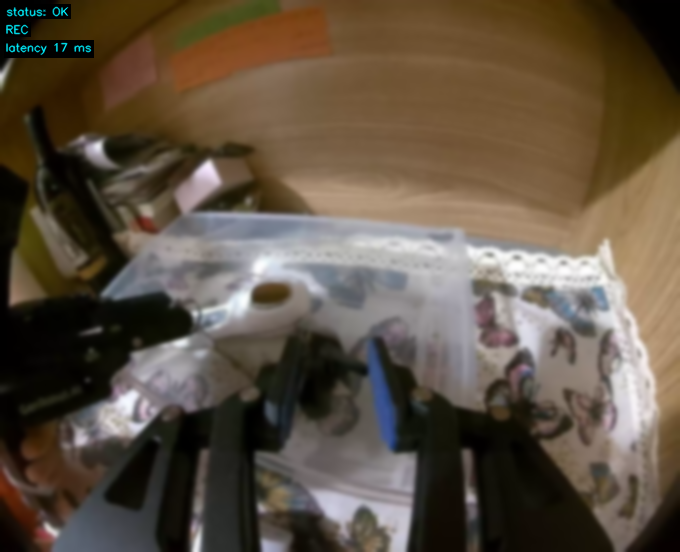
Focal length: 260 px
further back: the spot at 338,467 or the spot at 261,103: spot at 261,103
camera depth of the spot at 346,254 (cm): 26.0
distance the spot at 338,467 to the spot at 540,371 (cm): 16.6
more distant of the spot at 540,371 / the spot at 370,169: spot at 370,169
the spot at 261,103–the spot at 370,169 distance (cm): 14.8
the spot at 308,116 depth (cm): 24.4
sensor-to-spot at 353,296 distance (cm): 22.9
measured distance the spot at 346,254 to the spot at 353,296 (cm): 5.1
